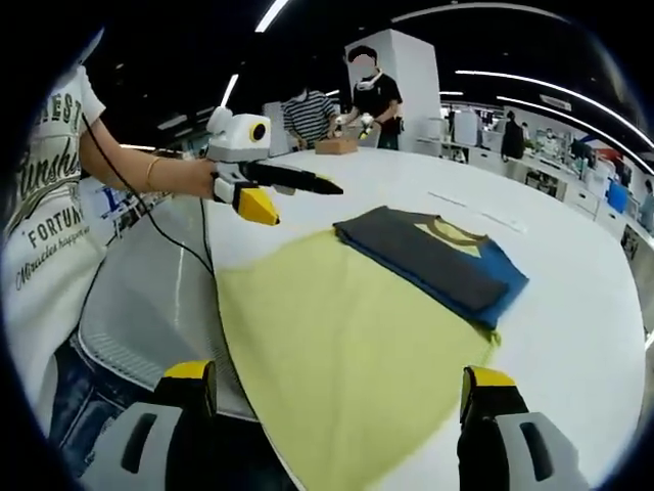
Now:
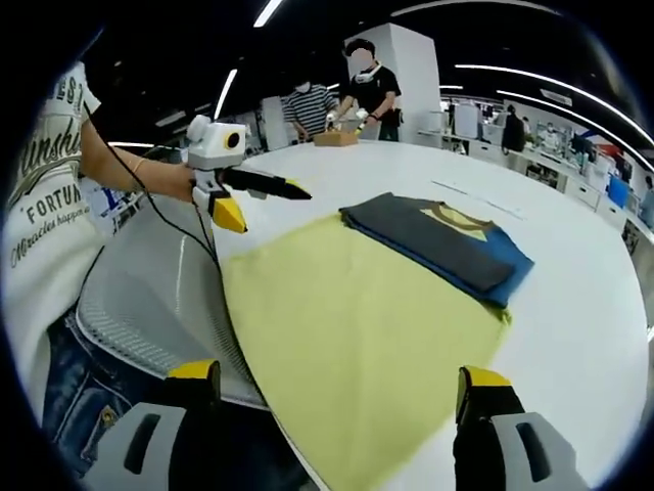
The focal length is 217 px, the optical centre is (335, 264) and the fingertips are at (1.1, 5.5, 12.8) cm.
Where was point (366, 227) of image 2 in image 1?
[359, 243]
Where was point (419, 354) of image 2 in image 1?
[405, 374]
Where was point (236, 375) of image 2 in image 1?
[229, 391]
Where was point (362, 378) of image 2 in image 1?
[349, 395]
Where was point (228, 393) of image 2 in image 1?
[221, 407]
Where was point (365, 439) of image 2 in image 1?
[349, 451]
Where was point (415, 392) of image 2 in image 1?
[401, 409]
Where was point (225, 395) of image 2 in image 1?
[219, 408]
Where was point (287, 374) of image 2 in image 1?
[276, 390]
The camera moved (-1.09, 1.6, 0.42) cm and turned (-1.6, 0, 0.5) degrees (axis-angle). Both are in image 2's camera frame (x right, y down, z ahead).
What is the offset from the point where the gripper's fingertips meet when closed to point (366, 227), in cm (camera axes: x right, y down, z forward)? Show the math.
Same point in image 1: (359, 243)
Lens distortion: small
Corrected for the turn = (359, 243) rotated by (1.6, 0, -0.5) degrees = (359, 237)
Disparity in y = 237 - 227 = 10 px
Pixels from centre = 237 - 264 = -27 px
Depth = (focal length × move down - pixels from centre × move ahead) / disparity = (217 × 1.6 - (-27) × 0.42) / 10 = (347.2 - (-11.34)) / 10 = 358.54 / 10 = 35.9 cm
Right of the camera = (x - centre x) × depth / focal length = (366 - 335) × 35.9 / 217 = 5.1 cm
Down from the camera = (y - centre y) × depth / focal length = (227 - 264) × 35.9 / 217 = -6.1 cm
Offset = (right, down, depth) - fingertips = (5.1, -6.1, 35.9) - (1.1, 5.5, 12.8) = (4.0, -11.6, 23.1) cm
Between the fingers? no
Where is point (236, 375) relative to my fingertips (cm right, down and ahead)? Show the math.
Same point in image 1: (229, 391)
Lens distortion: too large to triangulate
Depth by eye ≈ 17.0 cm
Right of the camera ≈ -9.4 cm
Down from the camera ≈ 10.6 cm
Offset = (right, down, depth) - fingertips = (-9.4, 10.6, 17.0) - (1.1, 5.5, 12.8) = (-10.5, 5.1, 4.2) cm
Between the fingers? no
